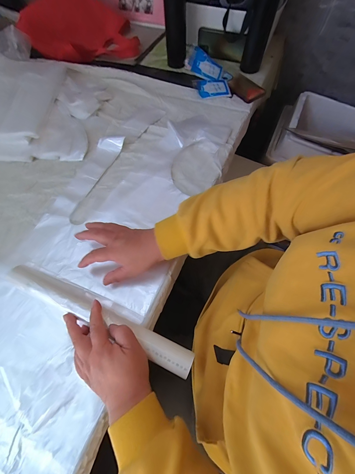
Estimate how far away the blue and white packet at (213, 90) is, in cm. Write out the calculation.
Edges: (196, 89), (229, 89)
Actual size ≈ 9.8 cm
Size in pixels = 229 − 196 = 33 px
Focal length ≈ 220 px
Distance from the camera = focal length × actual size / size in pixels = 220 × 9.8 / 33 = 65.3 cm
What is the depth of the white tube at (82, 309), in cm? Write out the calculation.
Edges: (15, 266), (190, 366)
Actual size ≈ 34.7 cm
Size in pixels = √((190 − 15)² + (366 − 266)²) = 202 px
Distance from the camera = focal length × actual size / size in pixels = 220 × 34.7 / 202 = 37.8 cm
